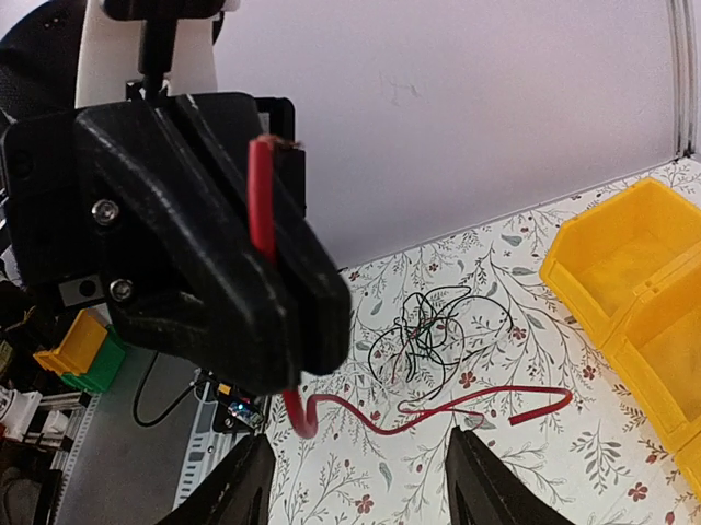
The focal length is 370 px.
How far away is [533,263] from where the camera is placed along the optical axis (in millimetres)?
427

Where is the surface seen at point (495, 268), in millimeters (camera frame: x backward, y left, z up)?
(-450, -182, -10)

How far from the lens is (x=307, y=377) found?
1.503 ft

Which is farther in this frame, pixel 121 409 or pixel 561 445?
pixel 121 409

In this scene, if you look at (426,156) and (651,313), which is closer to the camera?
(651,313)

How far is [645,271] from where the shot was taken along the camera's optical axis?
0.33 metres

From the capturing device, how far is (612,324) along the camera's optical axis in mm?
272

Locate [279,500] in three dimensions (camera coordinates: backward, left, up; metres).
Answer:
(-0.341, 0.078, -0.259)

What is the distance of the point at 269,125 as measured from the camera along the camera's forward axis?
0.13 metres

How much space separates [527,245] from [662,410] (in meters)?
0.28

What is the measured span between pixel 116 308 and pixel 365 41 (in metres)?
0.45

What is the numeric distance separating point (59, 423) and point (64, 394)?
0.07 m

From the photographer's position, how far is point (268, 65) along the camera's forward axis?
43.9 cm

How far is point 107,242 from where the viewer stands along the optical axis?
77mm

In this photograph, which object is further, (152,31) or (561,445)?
(561,445)

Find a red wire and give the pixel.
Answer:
(434, 411)

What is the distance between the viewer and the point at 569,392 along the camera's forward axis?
0.30 m

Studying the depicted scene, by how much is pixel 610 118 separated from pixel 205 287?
61.6cm
